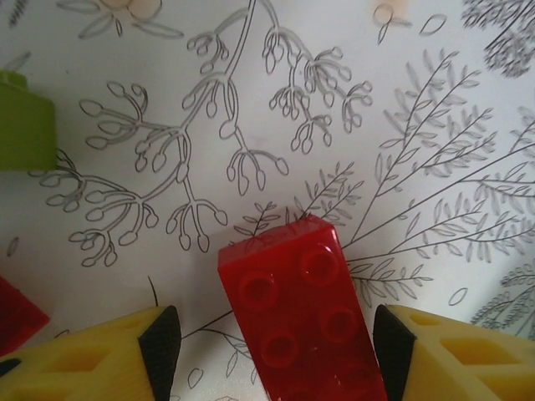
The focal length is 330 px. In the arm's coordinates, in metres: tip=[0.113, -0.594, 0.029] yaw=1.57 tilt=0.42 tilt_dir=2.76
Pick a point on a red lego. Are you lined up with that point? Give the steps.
Red lego: pixel (301, 317)
Where the gripper would land: (276, 320)
Error right in the picture ~ 0.005 m
Error up in the picture ~ 0.004 m
Picture right, in the arm's axes = (cos(yaw), sin(yaw)) = (cos(1.57), sin(1.57)) = (0.001, 1.000)
Picture up, in the arm's axes = (-sin(yaw), cos(yaw)) = (-1.000, 0.001)
Move = error right * picture right + error up * picture up = 0.005 * (0.001, 1.000) + 0.004 * (-1.000, 0.001) = (-0.004, 0.005) m
Goal = tip + move = (0.113, -0.594) + (-0.004, 0.005) = (0.109, -0.589) m
Length of the move = sqrt((-0.004)**2 + 0.005**2) = 0.006 m
Lined up (within 0.02 m)? 0.006 < 0.02, so yes
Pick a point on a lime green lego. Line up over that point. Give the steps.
Lime green lego: pixel (24, 122)
Where the gripper would land: (276, 320)
Error right in the picture ~ -0.059 m
Error up in the picture ~ 0.055 m
Picture right, in the arm's axes = (cos(yaw), sin(yaw)) = (cos(1.57), sin(1.57)) = (0.001, 1.000)
Picture up, in the arm's axes = (-sin(yaw), cos(yaw)) = (-1.000, 0.001)
Move = error right * picture right + error up * picture up = -0.059 * (0.001, 1.000) + 0.055 * (-1.000, 0.001) = (-0.055, -0.059) m
Goal = tip + move = (0.113, -0.594) + (-0.055, -0.059) = (0.058, -0.653) m
Length of the move = sqrt((-0.055)**2 + (-0.059)**2) = 0.081 m
Lined up before moving (within 0.02 m)? 0.081 >= 0.02, so no
